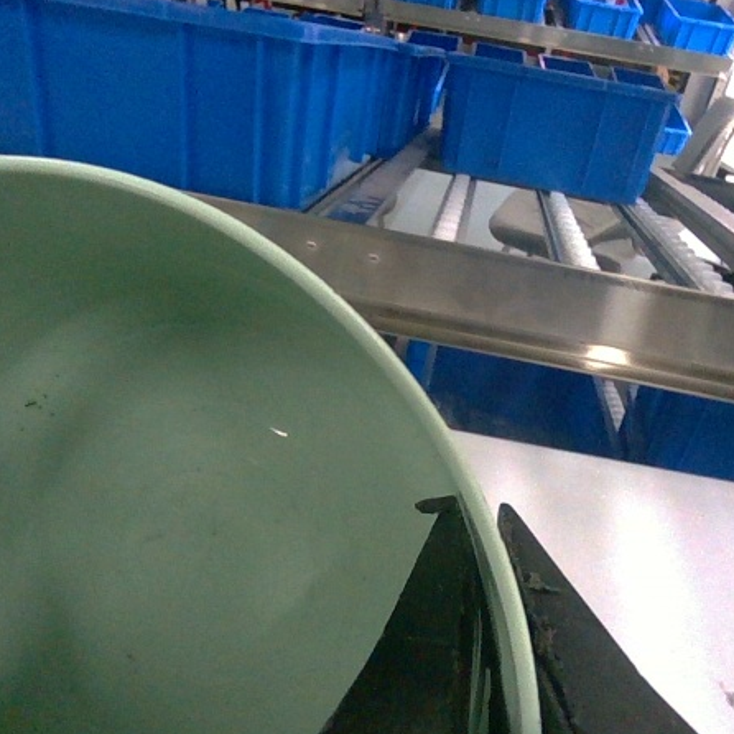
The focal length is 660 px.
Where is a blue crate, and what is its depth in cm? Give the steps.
Pixel: (520, 120)
Edges: (445, 103), (655, 144)
Apparent size = sqrt((655 - 445)**2 + (144 - 103)**2) = 214 px
Actual size ~ 32.1 cm
Distance from the camera = focal length * actual size / apparent size = 660 * 32.1 / 214 = 99.0 cm
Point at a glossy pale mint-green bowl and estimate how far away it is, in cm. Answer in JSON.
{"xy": [158, 458], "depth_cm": 11.7}
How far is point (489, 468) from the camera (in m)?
0.63
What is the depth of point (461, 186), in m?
0.96
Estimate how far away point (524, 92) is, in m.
0.97
